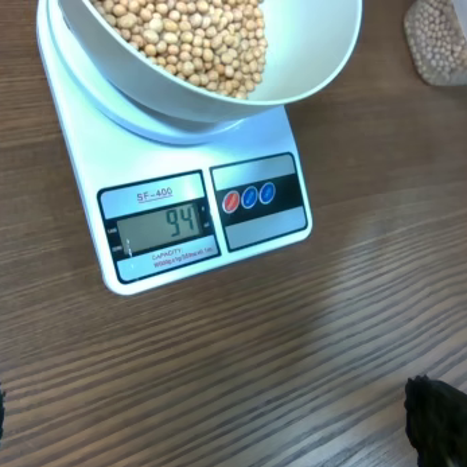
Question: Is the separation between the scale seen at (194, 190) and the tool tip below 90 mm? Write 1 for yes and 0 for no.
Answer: 0

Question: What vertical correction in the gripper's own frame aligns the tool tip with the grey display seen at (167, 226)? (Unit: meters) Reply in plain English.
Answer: The up/down move of the end effector in its own frame that lines it up with the grey display seen at (167, 226) is 0.034 m down.

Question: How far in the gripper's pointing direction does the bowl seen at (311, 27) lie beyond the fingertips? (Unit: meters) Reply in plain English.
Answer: The along-axis distance from the fingertips to the bowl seen at (311, 27) works out to 0.222 m.

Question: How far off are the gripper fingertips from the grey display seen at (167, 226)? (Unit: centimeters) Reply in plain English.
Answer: The Euclidean distance from the gripper fingertips to the grey display seen at (167, 226) is 17.4 cm.

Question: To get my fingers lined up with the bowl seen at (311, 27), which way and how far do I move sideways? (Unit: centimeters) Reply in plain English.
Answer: For the fingers to line up with the bowl seen at (311, 27), the hand should shift 5.8 cm to the right.

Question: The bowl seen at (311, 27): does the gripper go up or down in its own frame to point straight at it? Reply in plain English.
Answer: To aim directly at the bowl seen at (311, 27), the end effector must shift, in its own frame, up.

